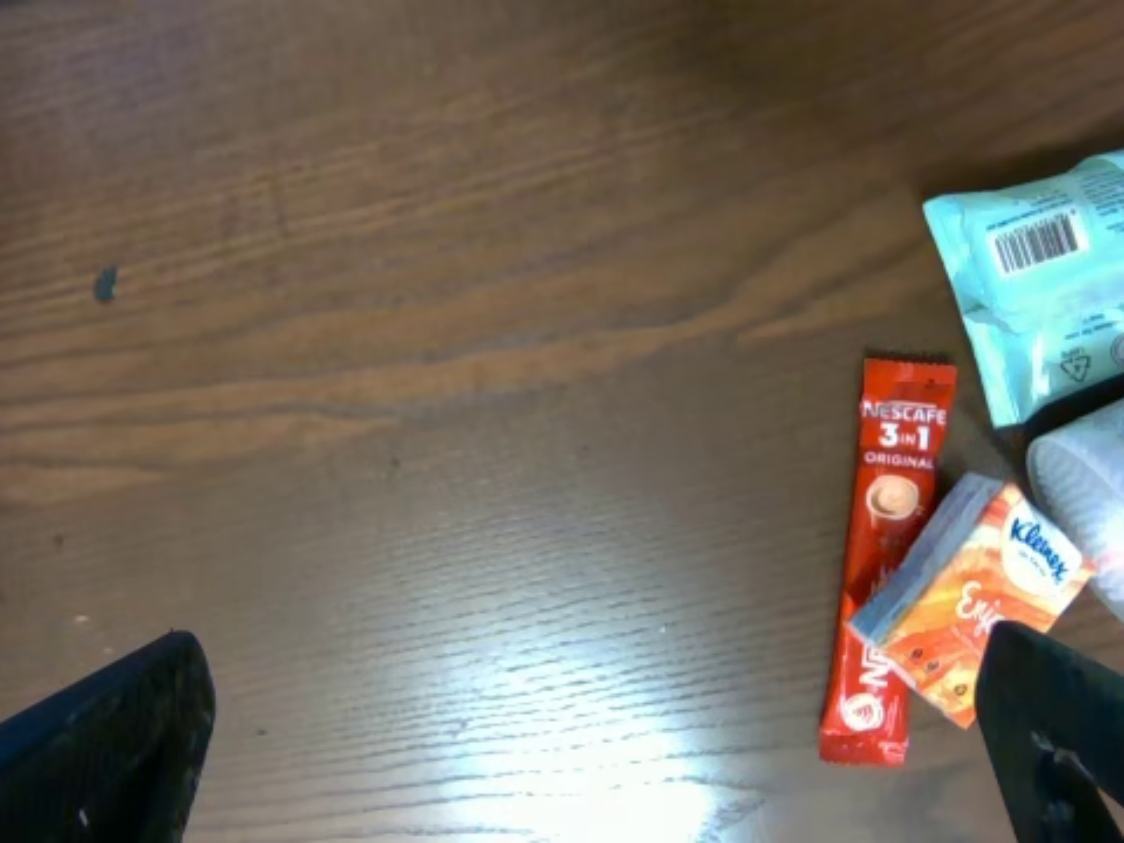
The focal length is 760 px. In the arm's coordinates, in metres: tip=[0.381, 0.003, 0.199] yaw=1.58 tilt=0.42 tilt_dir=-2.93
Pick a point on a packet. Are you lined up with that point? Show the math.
Packet: at (1115, 258)
Where the gripper would land: (629, 496)
Gap right in the picture ~ 0.164 m
Gap up in the picture ~ 0.087 m
Picture right, in the arm's axes = (cos(yaw), sin(yaw)) = (cos(1.58), sin(1.58)) = (-0.009, 1.000)
Picture up, in the arm's axes = (-sin(yaw), cos(yaw)) = (-1.000, -0.009)
Move = gap right * picture right + gap up * picture up = 0.164 * (-0.009, 1.000) + 0.087 * (-1.000, -0.009) = (-0.088, 0.163) m
Target = tip + move = (0.381, 0.003) + (-0.088, 0.163) = (0.293, 0.166) m
Distance to move = sqrt((-0.088)**2 + 0.163**2) = 0.185 m
Lined up (within 0.02 m)? 0.185 >= 0.02, so no
